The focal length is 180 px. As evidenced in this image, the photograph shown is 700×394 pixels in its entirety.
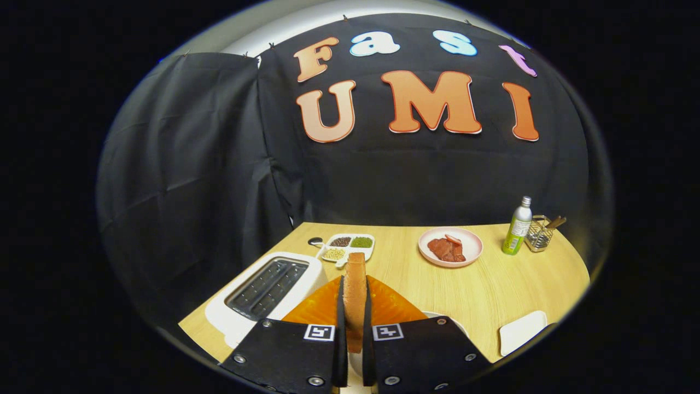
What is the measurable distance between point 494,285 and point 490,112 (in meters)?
0.689

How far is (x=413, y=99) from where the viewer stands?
0.561m

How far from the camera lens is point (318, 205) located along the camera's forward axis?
1.005 m

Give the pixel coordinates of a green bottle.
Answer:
[517, 227]

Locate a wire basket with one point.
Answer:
(538, 234)

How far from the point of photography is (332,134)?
0.776m

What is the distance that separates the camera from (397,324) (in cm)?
6.6

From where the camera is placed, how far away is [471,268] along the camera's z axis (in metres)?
0.388

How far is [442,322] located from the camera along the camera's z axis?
62mm

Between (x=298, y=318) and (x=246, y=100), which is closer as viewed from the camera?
(x=298, y=318)

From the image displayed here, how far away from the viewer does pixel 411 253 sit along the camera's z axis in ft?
1.678

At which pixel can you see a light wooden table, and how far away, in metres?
[481,295], 0.281 metres

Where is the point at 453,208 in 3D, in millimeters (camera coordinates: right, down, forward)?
(423, 19, 691)

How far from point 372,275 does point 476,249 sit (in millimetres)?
334

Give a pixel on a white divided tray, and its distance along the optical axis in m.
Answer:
(348, 248), 0.542 m

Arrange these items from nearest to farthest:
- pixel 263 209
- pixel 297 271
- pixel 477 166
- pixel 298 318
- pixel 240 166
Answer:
pixel 298 318, pixel 297 271, pixel 477 166, pixel 240 166, pixel 263 209

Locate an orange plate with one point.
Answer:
(394, 307)

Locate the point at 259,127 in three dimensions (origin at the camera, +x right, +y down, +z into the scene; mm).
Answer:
(-550, -508, 842)

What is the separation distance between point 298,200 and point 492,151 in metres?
1.034

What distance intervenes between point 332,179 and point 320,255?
0.485 meters

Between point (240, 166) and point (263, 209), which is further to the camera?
point (263, 209)

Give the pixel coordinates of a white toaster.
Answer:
[263, 295]

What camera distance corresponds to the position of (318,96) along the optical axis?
2.350ft
